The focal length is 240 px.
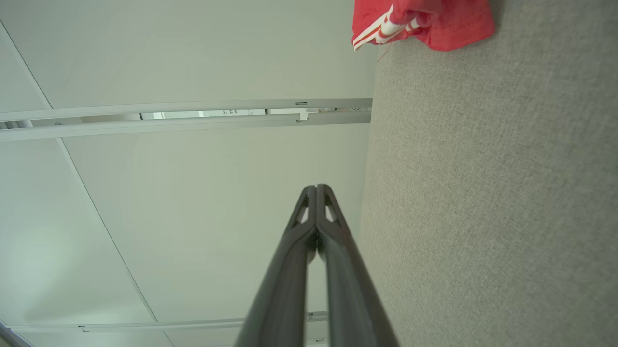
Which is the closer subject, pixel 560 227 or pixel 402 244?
pixel 560 227

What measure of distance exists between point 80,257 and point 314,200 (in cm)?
129.1

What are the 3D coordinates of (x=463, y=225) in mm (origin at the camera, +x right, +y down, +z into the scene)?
(123, 43, 187)

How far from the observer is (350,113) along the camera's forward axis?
75.7 centimetres

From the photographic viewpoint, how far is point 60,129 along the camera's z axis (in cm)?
69.4

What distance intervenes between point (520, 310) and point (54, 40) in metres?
1.04

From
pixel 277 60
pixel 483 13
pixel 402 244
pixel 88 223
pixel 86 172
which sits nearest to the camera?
pixel 483 13

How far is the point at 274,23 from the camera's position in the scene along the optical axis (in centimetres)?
63.3

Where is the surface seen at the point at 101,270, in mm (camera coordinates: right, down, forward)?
(-872, 418, 967)

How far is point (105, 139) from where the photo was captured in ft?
2.37

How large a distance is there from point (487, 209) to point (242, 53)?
0.69 m

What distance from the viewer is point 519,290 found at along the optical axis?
0.469ft

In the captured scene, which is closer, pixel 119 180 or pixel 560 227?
pixel 560 227

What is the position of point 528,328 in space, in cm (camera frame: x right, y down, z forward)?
(13.4, 9.6, 13.7)

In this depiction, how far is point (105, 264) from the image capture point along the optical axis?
954 millimetres

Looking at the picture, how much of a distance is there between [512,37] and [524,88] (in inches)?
1.32

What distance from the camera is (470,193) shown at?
17.9 cm

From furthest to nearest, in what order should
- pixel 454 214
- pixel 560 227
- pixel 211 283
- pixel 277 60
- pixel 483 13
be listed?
pixel 211 283
pixel 277 60
pixel 454 214
pixel 483 13
pixel 560 227

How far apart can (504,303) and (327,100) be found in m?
0.66

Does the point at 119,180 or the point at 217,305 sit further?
the point at 217,305

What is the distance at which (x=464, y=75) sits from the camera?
180 mm

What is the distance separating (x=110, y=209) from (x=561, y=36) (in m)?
1.13

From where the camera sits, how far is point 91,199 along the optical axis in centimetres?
81.6
